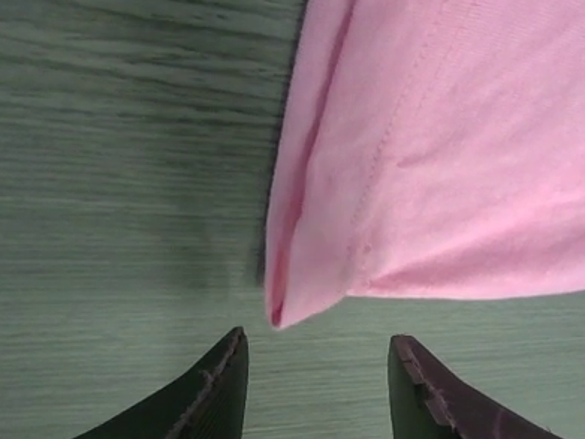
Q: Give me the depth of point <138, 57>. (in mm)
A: 110
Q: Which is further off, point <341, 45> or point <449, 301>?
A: point <449, 301>
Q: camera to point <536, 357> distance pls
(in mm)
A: 222
